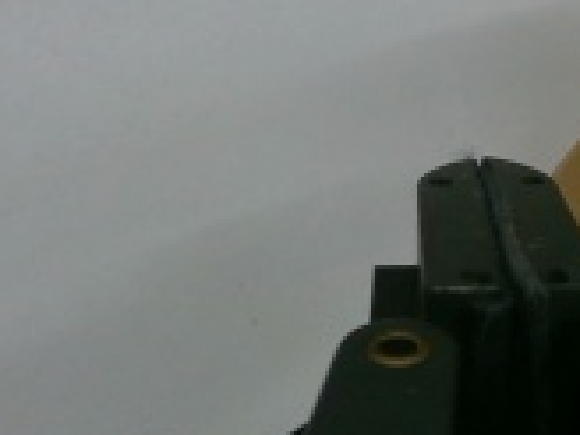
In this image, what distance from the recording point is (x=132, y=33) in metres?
0.20

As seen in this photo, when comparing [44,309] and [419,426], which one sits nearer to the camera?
[419,426]

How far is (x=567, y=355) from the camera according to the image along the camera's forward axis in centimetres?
7.3

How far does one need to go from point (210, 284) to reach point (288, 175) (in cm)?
3.1

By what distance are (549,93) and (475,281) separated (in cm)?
12.7

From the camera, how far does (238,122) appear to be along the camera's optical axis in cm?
18.1

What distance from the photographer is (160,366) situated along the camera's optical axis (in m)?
0.15

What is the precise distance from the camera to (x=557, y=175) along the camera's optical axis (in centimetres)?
16.8

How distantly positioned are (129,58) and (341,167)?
5.9cm

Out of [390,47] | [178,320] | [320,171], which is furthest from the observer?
[390,47]

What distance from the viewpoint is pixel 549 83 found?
19.1cm

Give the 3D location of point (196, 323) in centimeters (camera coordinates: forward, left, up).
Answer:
(15.3, 1.7, -2.0)

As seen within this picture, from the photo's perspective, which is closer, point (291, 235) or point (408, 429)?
point (408, 429)

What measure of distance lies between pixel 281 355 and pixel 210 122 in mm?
59

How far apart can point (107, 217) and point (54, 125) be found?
0.03 m

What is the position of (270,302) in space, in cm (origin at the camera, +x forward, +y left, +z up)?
(15.6, 0.3, -1.7)

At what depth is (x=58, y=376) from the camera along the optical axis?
0.482 ft

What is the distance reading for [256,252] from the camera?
162 mm

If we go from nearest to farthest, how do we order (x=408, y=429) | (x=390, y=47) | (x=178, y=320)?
(x=408, y=429)
(x=178, y=320)
(x=390, y=47)

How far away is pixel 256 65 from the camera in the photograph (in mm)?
191

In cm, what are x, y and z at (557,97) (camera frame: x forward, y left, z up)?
(18.8, -6.8, 3.1)

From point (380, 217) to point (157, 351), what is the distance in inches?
2.09

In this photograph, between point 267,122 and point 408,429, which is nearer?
point 408,429
